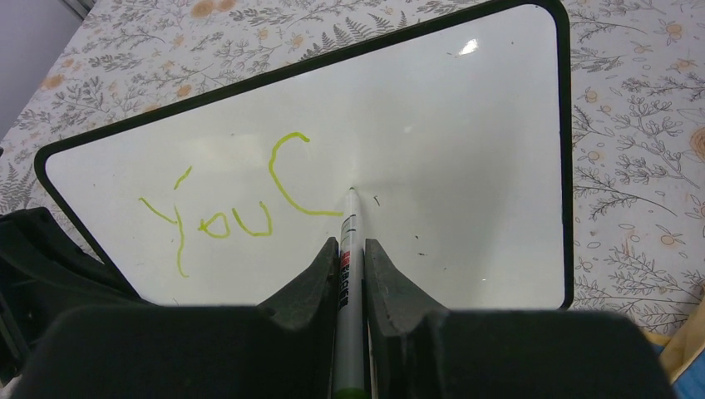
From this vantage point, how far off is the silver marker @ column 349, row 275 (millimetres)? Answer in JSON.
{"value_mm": 120}
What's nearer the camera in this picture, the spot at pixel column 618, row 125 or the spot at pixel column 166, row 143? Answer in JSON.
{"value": "spot at pixel column 166, row 143"}
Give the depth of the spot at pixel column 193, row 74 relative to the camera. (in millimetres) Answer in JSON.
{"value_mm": 488}
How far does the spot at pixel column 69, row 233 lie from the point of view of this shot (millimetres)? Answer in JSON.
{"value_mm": 420}
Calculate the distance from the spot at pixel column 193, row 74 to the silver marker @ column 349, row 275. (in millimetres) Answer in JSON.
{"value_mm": 473}
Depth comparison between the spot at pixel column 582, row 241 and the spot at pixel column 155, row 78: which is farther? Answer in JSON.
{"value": "spot at pixel column 155, row 78"}
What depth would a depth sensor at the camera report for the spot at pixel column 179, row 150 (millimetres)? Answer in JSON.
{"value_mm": 200}
